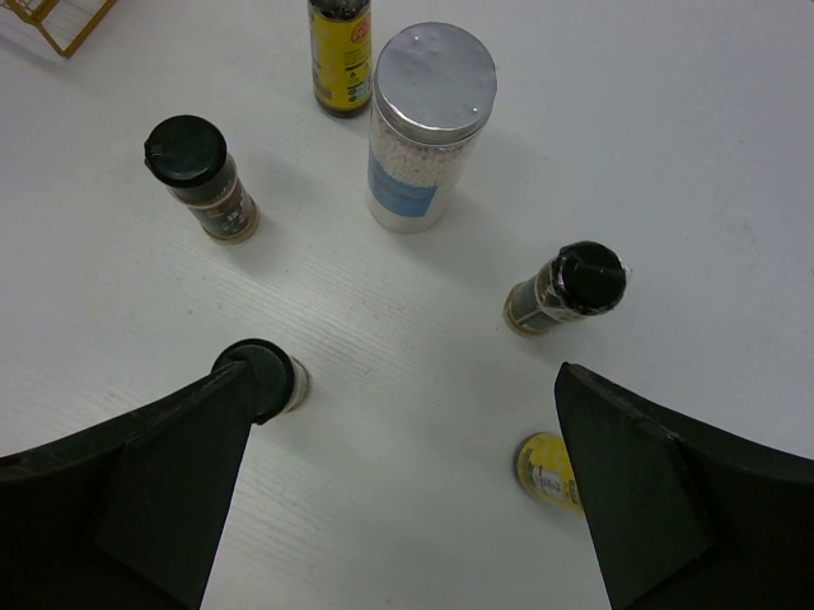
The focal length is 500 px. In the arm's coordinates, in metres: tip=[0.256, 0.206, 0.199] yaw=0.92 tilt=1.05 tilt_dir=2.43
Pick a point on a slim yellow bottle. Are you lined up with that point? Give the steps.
Slim yellow bottle: pixel (543, 469)
Where the gripper would land if lowered vertically: (378, 389)
Error right in the image ~ 0.094 m
Error up in the image ~ -0.048 m
Image right, in the arm's axes = (cos(yaw), sin(yaw)) = (cos(0.92), sin(0.92)) = (0.606, 0.796)
Image up, in the arm's axes = (-sin(yaw), cos(yaw)) = (-0.796, 0.606)
Move = error right * image right + error up * image up = 0.094 * (0.606, 0.796) + (-0.048) * (-0.796, 0.606) = (0.095, 0.046) m
Target = tip + move = (0.256, 0.206) + (0.095, 0.046) = (0.351, 0.252) m
Length of the move = sqrt(0.095**2 + 0.046**2) = 0.106 m
Lined up (within 0.02 m)? 0.106 >= 0.02, so no
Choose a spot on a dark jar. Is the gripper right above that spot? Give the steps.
Dark jar: pixel (187, 158)
Where the gripper would land if lowered vertically: (378, 389)
Error right in the image ~ -0.101 m
Error up in the image ~ 0.115 m
Image right, in the arm's axes = (cos(yaw), sin(yaw)) = (cos(0.92), sin(0.92)) = (0.606, 0.796)
Image up, in the arm's axes = (-sin(yaw), cos(yaw)) = (-0.796, 0.606)
Move = error right * image right + error up * image up = -0.101 * (0.606, 0.796) + 0.115 * (-0.796, 0.606) = (-0.153, -0.011) m
Target = tip + move = (0.256, 0.206) + (-0.153, -0.011) = (0.103, 0.195) m
Length of the move = sqrt((-0.153)**2 + (-0.011)**2) = 0.153 m
Lined up (within 0.02 m)? 0.153 >= 0.02, so no
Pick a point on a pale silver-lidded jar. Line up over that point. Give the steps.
Pale silver-lidded jar: pixel (434, 79)
Where the gripper would land if lowered vertically: (378, 389)
Error right in the image ~ 0.020 m
Error up in the image ~ 0.136 m
Image right, in the arm's axes = (cos(yaw), sin(yaw)) = (cos(0.92), sin(0.92)) = (0.606, 0.796)
Image up, in the arm's axes = (-sin(yaw), cos(yaw)) = (-0.796, 0.606)
Move = error right * image right + error up * image up = 0.020 * (0.606, 0.796) + 0.136 * (-0.796, 0.606) = (-0.096, 0.098) m
Target = tip + move = (0.256, 0.206) + (-0.096, 0.098) = (0.160, 0.304) m
Length of the move = sqrt((-0.096)**2 + 0.098**2) = 0.137 m
Lined up before the move (within 0.02 m)? 0.137 >= 0.02, so no
